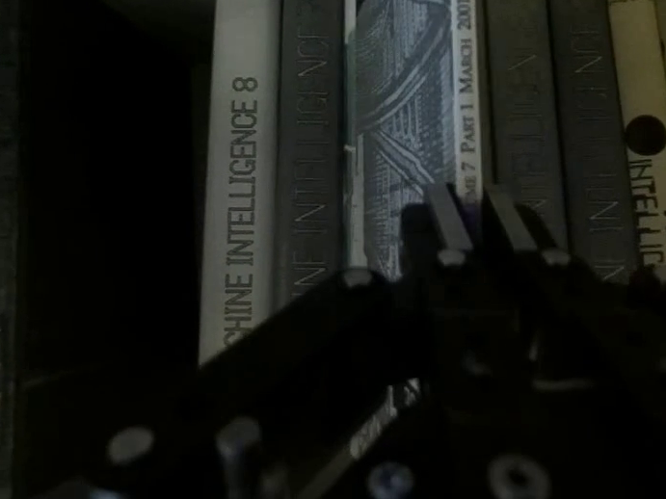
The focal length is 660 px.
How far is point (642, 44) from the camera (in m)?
0.386
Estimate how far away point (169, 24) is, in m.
0.475
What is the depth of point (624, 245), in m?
0.369
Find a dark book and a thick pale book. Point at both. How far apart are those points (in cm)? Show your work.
Dark book: at (598, 203), depth ~ 37.3 cm
Thick pale book: at (238, 220), depth ~ 38.6 cm
Offset across the image ~ 20.6 cm
Depth offset = 38.6 - 37.3 = 1.3 cm
Distance = sqrt(offset across the image**2 + depth offset**2) = sqrt(20.6**2 + 1.3**2) = 20.6 cm
